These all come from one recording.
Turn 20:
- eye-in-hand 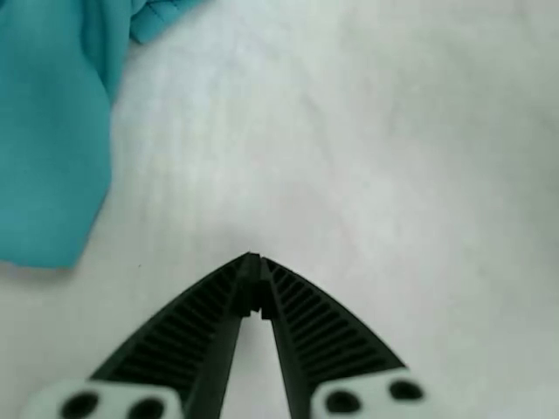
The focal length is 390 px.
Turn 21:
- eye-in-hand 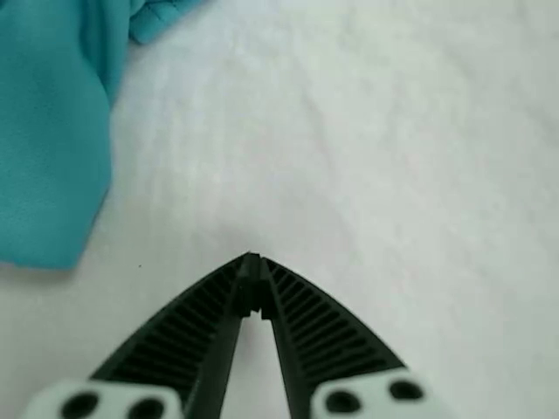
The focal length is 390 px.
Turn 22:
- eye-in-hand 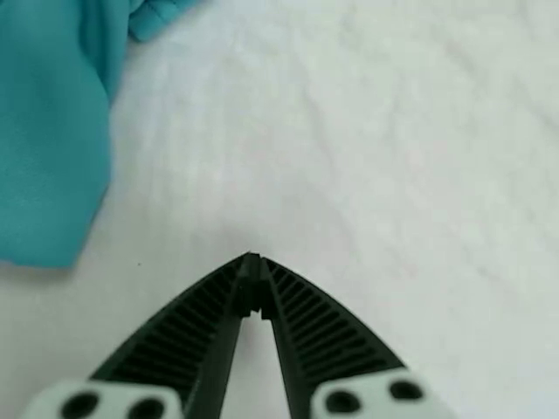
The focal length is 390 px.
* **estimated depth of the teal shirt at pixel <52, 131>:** 13 centimetres
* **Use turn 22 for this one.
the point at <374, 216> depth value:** 14 centimetres
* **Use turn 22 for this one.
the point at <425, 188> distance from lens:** 13 centimetres
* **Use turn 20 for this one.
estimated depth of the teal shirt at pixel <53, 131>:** 12 centimetres
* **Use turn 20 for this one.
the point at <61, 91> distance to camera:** 12 centimetres
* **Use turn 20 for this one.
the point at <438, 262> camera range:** 13 centimetres
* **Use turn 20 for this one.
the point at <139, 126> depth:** 15 centimetres
